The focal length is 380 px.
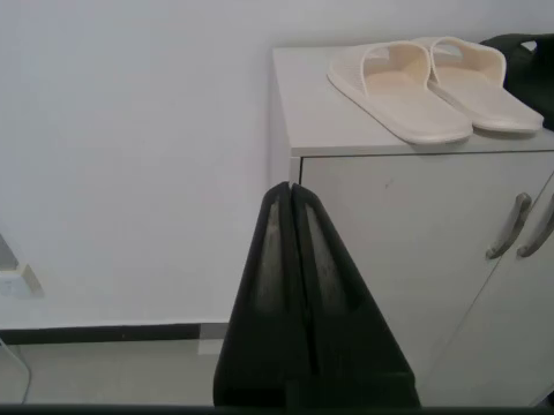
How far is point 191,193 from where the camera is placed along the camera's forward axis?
0.746 meters

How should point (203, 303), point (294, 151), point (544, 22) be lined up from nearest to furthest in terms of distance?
1. point (294, 151)
2. point (544, 22)
3. point (203, 303)

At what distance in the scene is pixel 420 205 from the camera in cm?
41.7

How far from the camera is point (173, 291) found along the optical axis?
93.2cm

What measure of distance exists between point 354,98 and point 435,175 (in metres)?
0.121

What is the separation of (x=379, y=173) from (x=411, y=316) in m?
0.275

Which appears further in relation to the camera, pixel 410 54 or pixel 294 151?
pixel 410 54

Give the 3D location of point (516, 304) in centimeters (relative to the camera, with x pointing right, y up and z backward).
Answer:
(34.9, -14.3, -56.2)

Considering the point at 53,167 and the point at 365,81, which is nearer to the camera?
the point at 365,81

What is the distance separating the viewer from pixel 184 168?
27.98 inches

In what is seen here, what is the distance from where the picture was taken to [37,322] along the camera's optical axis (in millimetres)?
963

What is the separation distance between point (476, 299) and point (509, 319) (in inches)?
3.66

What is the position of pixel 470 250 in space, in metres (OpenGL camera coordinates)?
(0.237, -0.054, -0.474)

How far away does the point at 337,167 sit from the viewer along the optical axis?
1.218ft

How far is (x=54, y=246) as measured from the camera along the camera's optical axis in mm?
801

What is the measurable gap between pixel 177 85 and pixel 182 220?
0.951 feet

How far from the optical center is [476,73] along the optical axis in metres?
0.457

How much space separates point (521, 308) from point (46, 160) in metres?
0.827

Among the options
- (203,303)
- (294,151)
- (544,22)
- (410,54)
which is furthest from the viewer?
(203,303)

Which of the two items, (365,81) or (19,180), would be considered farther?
(19,180)

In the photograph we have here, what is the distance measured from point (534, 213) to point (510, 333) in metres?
0.269

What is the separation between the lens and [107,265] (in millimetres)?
855

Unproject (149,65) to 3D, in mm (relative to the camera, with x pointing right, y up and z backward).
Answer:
(-204, 226, -591)
